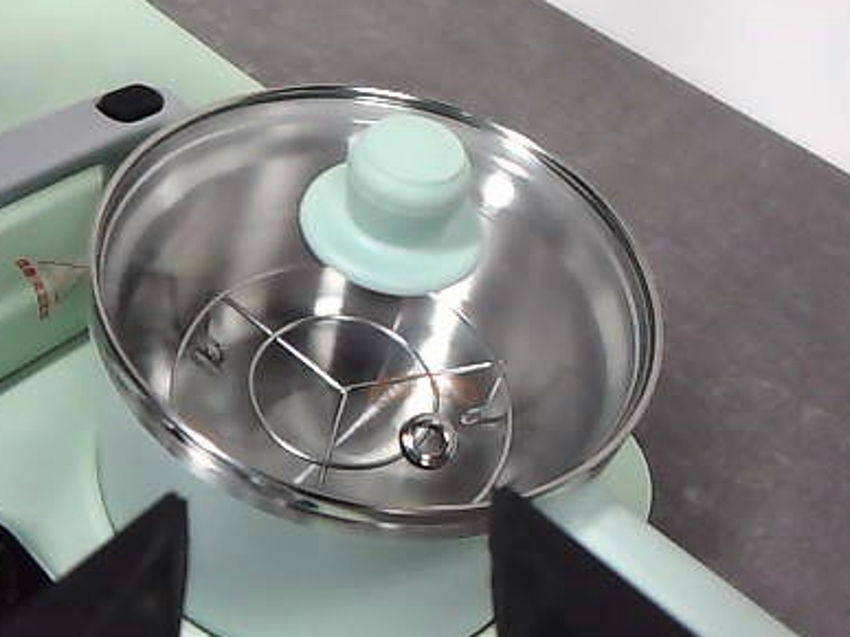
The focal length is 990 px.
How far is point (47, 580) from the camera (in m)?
0.290
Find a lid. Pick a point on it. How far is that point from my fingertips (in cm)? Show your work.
Where the fingertips would meet: at (344, 524), depth ≈ 12.3 cm
Lid: at (326, 394), depth ≈ 32.0 cm
Ahead = object depth - fingertip depth = 32.0 - 12.3 = 19.7 cm
Right of the fingertips ≈ -0.4 cm
Down from the fingertips ≈ 0.5 cm
Distance = sqrt(ahead^2 + right^2 + down^2) = sqrt(19.7^2 + (-0.4)^2 + 0.5^2) = 19.7 cm
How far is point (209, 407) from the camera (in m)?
0.297
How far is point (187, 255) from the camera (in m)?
0.305
